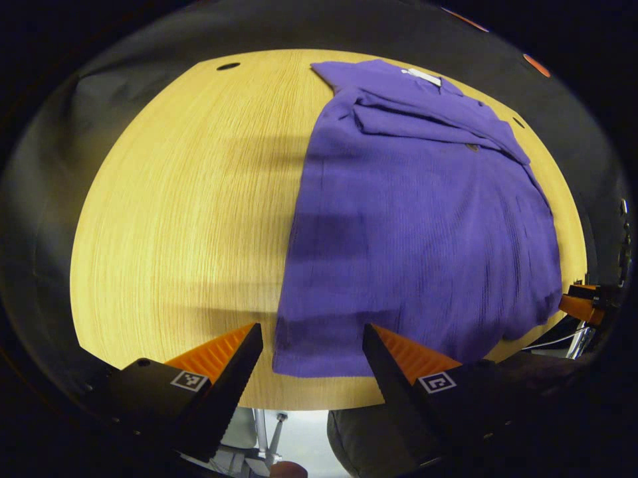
The estimated depth of the spot at pixel column 383, row 170 from the camera is 19.7 cm.
Along the optical axis, the spot at pixel column 459, row 145 lies beyond the spot at pixel column 172, row 257 by 6.1 cm.
When the spot at pixel column 254, row 275 and the spot at pixel column 399, row 198 are compared by camera distance, the farther is the spot at pixel column 399, row 198.
The distance between the camera and the spot at pixel column 287, row 297 comes out to 15.8 cm.
The distance from the camera to the spot at pixel column 427, row 271 is 16.9 cm.
In the real scene, the spot at pixel column 254, row 275 and the spot at pixel column 172, row 257 are separated by 8.3 cm, point to point.
